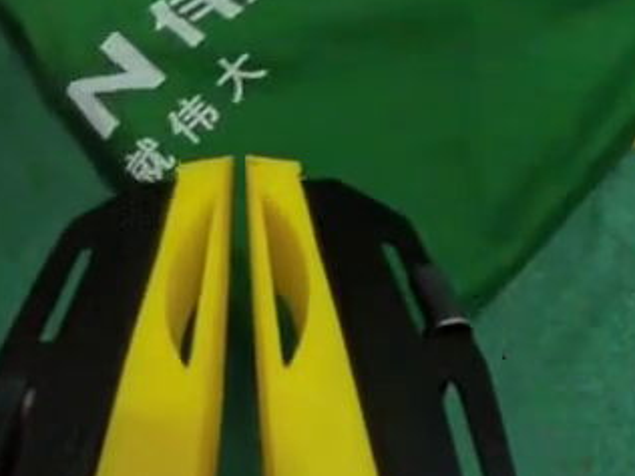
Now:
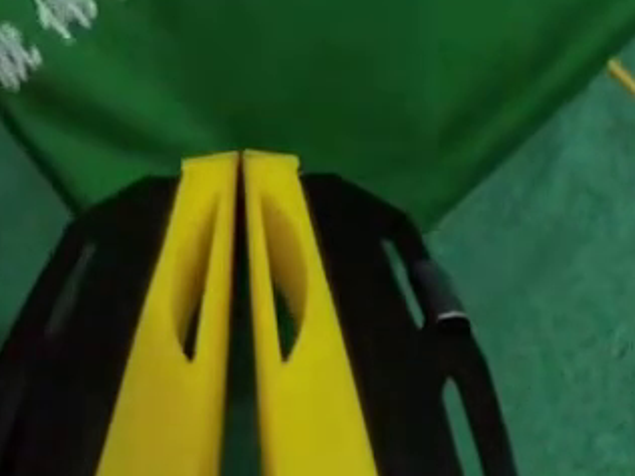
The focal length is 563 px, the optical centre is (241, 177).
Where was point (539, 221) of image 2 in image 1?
[591, 276]
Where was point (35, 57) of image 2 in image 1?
[170, 161]
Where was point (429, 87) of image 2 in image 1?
[491, 175]
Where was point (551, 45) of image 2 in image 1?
[588, 131]
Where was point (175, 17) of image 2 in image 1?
[285, 133]
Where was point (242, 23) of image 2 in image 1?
[338, 135]
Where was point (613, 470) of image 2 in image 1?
out of view
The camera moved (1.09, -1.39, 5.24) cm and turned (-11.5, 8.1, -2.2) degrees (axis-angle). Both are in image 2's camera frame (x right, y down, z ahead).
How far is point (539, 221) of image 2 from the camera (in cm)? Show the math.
Match in image 1: (591, 276)
Lens distortion: too large to triangulate
Estimated depth ≈ 18.9 cm
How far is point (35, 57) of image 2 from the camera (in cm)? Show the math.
Match in image 1: (170, 161)
Lens distortion: too large to triangulate
Estimated depth ≈ 21.9 cm
